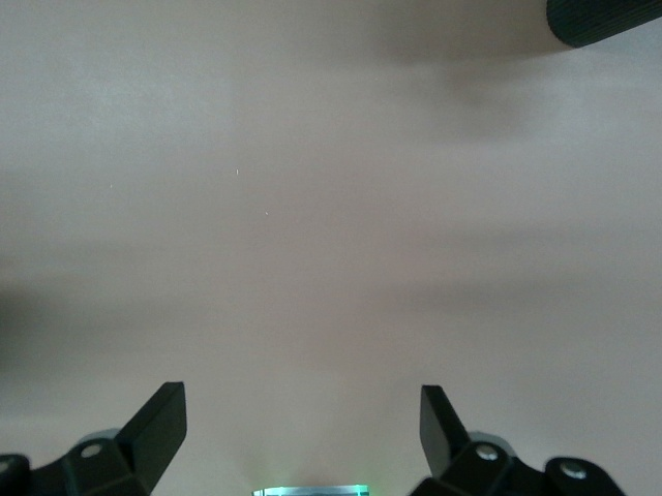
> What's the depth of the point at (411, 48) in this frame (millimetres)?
506 mm.
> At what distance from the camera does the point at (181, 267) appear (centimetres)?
57.1 cm from the camera.
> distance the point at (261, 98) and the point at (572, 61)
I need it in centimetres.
Roughly 40.7 cm in a straight line.
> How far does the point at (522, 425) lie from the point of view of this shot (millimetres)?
About 651 mm from the camera.
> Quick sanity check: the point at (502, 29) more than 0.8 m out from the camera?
Nope.
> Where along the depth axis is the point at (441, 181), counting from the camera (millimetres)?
It's roughly 550 mm from the lens.
